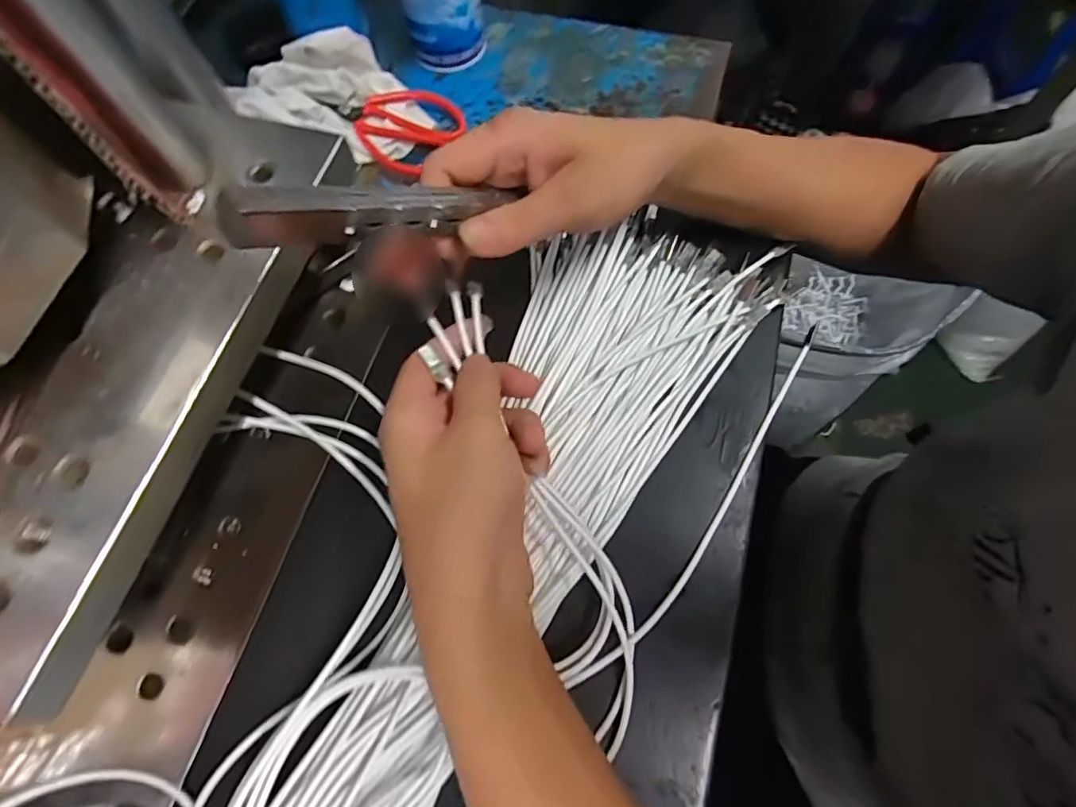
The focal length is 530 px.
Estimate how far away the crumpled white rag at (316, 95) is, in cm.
42.1
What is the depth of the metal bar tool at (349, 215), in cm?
23.8
